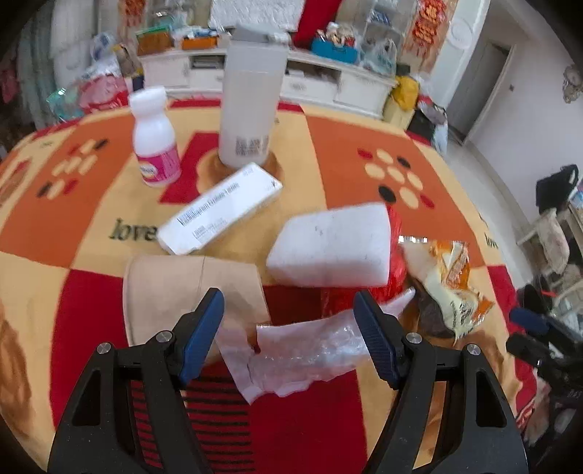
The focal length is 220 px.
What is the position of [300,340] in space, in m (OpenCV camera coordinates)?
(0.006, 0.054, 0.111)

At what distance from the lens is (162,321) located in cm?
10.5

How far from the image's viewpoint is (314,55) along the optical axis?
1170 mm

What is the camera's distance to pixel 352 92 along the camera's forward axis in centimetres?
134.6

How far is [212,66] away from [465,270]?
5.952 feet

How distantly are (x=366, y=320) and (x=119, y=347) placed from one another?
176mm

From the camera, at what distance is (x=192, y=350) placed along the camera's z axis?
6.9 centimetres

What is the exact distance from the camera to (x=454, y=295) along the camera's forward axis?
0.460 ft

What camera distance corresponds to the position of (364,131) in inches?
15.46

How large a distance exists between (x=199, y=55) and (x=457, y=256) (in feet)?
6.04

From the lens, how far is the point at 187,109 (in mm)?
341

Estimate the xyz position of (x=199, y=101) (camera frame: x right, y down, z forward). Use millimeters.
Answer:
(-179, -275, 367)

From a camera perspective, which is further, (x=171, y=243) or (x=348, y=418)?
(x=171, y=243)

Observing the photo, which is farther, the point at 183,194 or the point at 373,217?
the point at 183,194

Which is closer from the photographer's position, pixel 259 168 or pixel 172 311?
pixel 172 311

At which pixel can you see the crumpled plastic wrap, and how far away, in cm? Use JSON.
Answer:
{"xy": [299, 350], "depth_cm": 11.2}

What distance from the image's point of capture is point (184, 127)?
30.0cm

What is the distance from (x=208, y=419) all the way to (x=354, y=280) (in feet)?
0.46
